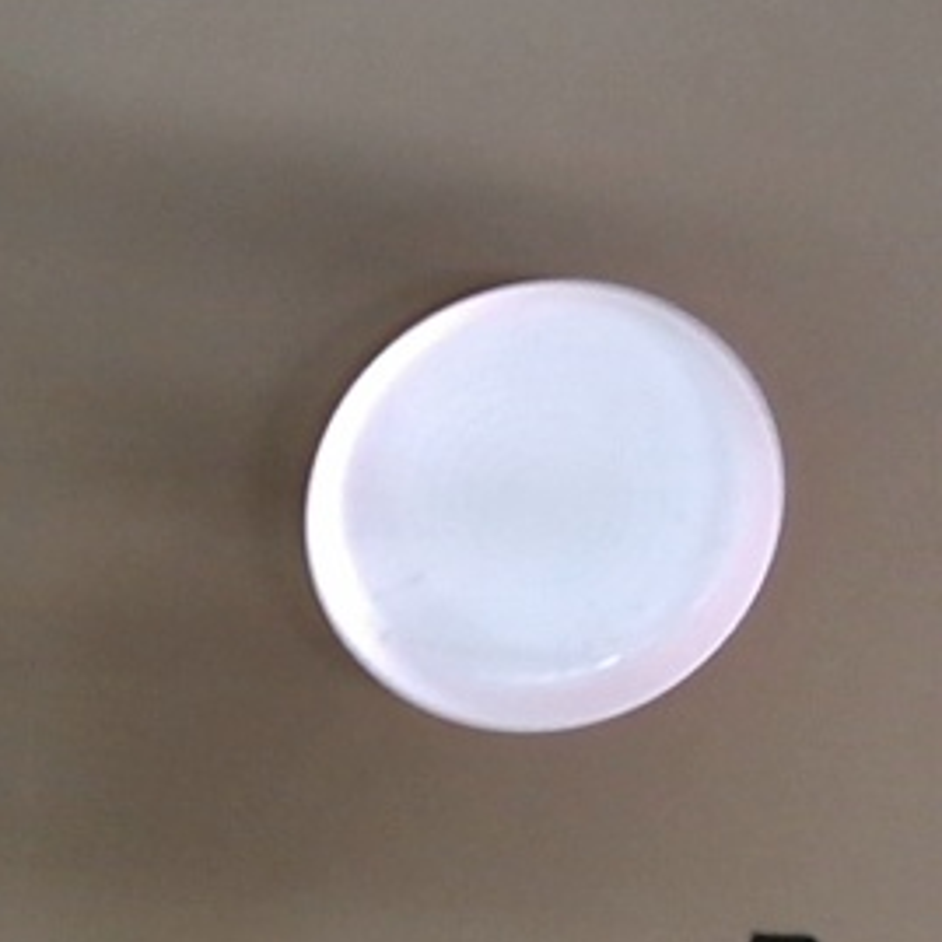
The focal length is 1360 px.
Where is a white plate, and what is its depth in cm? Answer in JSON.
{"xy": [548, 485], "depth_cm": 52.7}
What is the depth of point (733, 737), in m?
0.576
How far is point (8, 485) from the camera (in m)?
0.511
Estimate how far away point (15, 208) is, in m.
0.480
